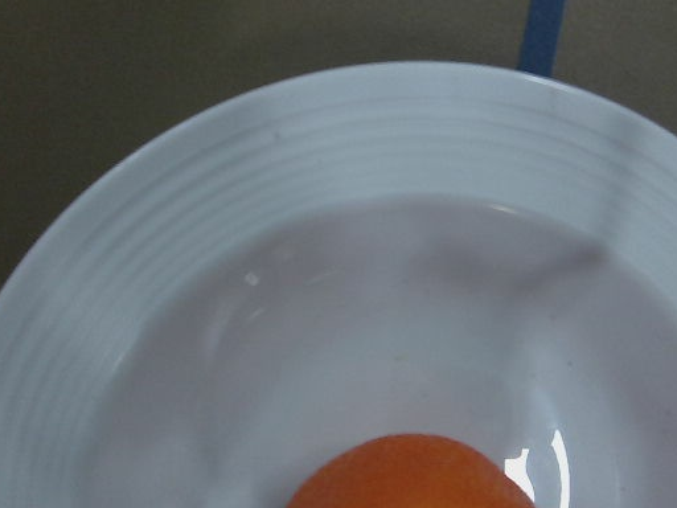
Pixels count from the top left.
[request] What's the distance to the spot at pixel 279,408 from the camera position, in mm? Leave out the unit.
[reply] 161
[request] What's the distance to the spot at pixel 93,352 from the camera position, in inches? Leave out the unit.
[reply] 5.5
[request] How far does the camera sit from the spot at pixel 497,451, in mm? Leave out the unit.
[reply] 163
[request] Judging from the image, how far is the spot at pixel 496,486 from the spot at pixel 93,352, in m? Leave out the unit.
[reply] 0.093
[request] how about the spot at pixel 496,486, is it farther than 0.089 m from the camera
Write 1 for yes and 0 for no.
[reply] 1
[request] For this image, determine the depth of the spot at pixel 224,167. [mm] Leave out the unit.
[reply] 135
